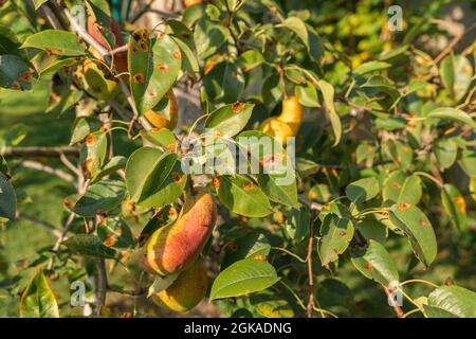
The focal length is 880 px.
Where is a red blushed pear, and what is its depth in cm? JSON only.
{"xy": [182, 235], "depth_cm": 87.4}
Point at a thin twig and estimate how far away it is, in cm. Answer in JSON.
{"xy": [311, 272], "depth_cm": 98.0}
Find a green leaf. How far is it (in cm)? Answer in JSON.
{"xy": [151, 67], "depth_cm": 90.1}
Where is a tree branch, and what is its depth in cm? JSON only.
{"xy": [40, 152], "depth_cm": 130.7}
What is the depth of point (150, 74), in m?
0.90
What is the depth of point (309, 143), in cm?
122.9
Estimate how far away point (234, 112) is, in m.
0.89
